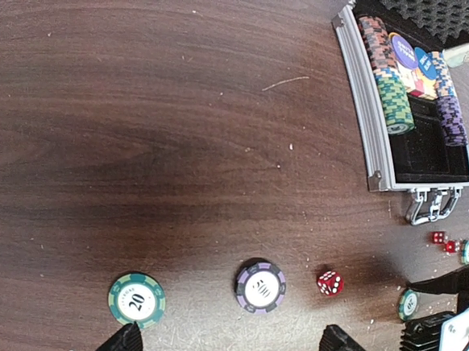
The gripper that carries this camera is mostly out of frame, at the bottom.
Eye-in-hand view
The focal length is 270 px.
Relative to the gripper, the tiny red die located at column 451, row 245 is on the right.
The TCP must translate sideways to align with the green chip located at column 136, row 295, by 6.5 centimeters to the left.
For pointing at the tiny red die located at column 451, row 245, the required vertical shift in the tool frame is down.
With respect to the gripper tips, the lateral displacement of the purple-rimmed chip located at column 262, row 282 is 2.3 centimeters to the right.
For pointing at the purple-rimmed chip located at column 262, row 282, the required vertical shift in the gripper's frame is down.
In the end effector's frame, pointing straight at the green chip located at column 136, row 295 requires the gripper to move down.
